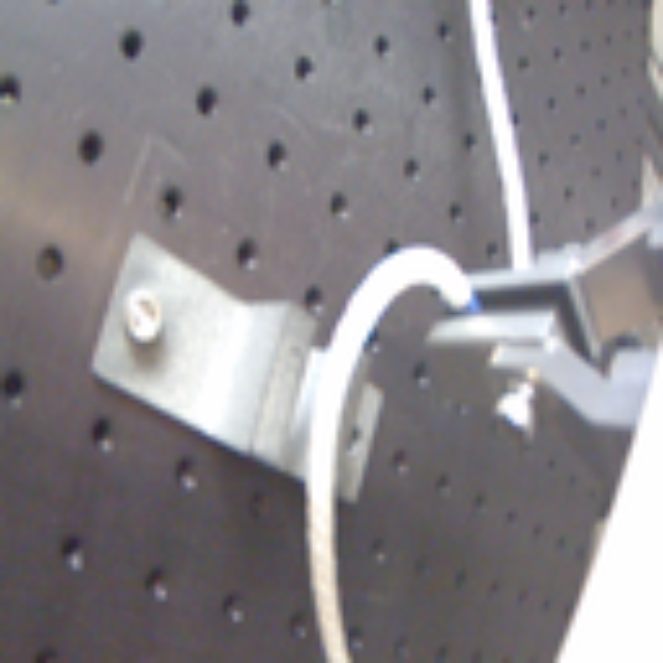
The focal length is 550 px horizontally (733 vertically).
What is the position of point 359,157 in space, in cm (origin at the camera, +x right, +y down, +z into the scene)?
(0.8, -4.3, 17.4)

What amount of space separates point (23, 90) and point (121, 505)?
8.3 cm

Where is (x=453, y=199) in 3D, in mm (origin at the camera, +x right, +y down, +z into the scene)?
(44, -39, 200)

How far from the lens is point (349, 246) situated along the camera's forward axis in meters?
0.17

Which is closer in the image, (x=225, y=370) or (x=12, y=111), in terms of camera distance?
(x=12, y=111)

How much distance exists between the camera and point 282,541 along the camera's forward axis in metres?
0.16

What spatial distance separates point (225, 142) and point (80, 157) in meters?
0.04

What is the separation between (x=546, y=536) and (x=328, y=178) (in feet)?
0.56

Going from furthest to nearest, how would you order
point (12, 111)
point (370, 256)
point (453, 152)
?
point (453, 152) → point (370, 256) → point (12, 111)

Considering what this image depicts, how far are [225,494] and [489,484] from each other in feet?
0.38

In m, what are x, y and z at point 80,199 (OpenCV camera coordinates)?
(-0.064, -0.025, 0.124)

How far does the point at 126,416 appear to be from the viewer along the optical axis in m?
0.13

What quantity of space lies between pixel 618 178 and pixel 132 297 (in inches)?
10.96

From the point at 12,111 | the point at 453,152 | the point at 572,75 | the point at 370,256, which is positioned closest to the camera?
the point at 12,111

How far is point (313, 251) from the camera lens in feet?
0.54

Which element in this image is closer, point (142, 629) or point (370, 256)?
point (142, 629)

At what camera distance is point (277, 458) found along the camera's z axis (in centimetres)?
12.6

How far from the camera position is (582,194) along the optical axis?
0.26 meters

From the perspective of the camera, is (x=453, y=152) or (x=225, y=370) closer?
(x=225, y=370)

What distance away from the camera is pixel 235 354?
0.14 m

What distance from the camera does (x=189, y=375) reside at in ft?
0.45

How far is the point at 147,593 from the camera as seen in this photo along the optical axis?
5.31 inches

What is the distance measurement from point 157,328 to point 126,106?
4.5 centimetres
